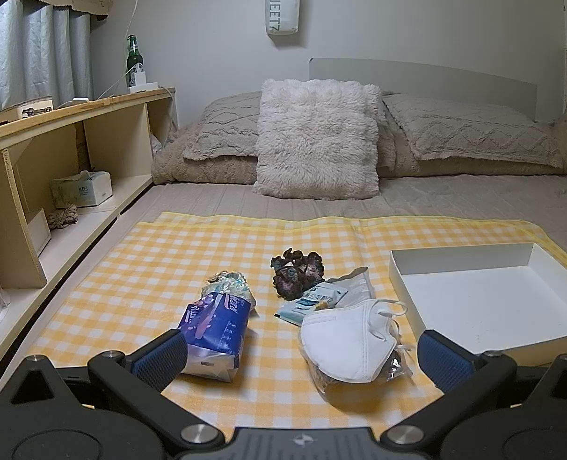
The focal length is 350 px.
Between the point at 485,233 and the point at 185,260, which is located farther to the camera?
the point at 485,233

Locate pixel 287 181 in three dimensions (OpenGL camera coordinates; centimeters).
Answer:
(1.2, 13.4, -97.0)

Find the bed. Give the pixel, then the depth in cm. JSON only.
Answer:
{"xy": [513, 199], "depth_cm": 90.5}

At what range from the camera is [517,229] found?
0.722 meters

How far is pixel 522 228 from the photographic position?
2.372 feet

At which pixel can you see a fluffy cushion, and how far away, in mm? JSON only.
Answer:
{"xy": [316, 138], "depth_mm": 949}

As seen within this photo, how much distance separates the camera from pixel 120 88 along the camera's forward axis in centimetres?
127.5

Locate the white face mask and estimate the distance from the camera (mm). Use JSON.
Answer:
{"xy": [345, 343], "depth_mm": 370}

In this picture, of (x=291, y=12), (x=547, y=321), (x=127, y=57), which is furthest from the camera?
(x=127, y=57)

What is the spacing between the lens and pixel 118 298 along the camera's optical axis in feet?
1.680

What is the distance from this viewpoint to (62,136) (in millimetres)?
911

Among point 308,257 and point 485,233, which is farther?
point 485,233

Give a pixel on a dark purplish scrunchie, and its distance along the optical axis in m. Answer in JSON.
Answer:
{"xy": [295, 272], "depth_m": 0.553}

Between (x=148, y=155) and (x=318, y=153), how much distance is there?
57.5cm

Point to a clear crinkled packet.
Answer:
(389, 366)

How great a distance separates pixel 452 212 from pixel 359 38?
0.875 metres

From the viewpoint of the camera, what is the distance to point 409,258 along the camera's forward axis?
579mm

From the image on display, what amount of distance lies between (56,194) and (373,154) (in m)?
0.933

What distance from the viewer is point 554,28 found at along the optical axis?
1.165 meters

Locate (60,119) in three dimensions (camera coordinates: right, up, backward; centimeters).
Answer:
(-43.5, 22.1, -55.4)

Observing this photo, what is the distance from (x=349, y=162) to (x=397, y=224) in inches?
10.06

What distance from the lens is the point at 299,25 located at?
1.243m

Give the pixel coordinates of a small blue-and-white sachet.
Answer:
[312,305]
